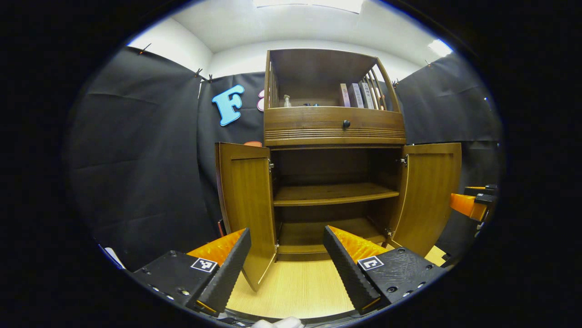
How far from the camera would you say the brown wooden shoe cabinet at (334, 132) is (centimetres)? 44.5
